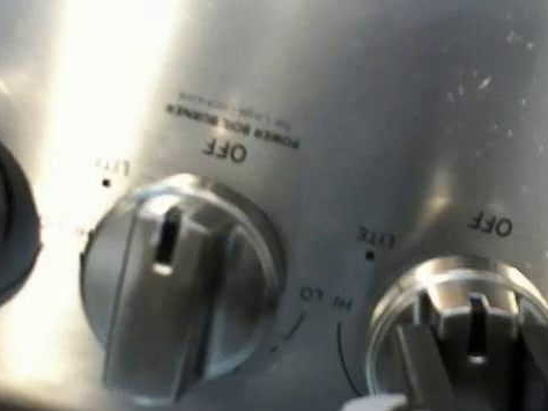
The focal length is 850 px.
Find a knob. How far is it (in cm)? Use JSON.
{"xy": [184, 259], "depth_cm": 15.6}
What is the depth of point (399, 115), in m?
0.187
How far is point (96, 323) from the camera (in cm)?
17.7
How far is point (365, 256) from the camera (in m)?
0.197
